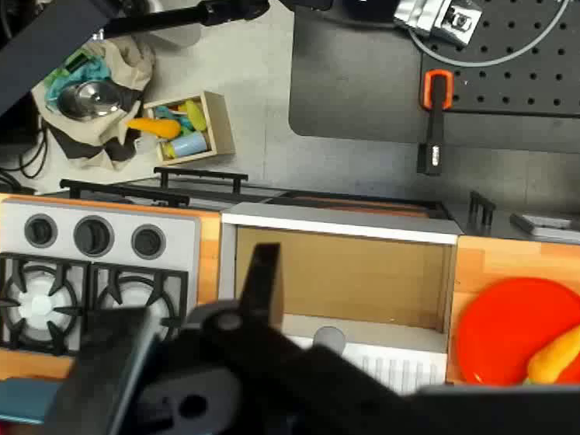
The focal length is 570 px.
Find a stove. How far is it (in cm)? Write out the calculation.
Pixel: (40, 301)
Endpoints: (35, 352), (45, 257)
Size in the image = √((45 - 35)² + (352 - 257)²) = 96 px
Physical size ≈ 14.1 cm
Depth = focal length × physical size / size in the image = 570 × 14.1 / 96 = 83.7 cm
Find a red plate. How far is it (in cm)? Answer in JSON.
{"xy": [526, 309], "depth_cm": 74.9}
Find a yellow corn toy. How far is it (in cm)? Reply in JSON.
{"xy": [550, 360], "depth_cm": 72.0}
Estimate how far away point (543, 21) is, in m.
0.718
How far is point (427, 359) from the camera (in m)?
0.775
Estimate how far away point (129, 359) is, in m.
0.100
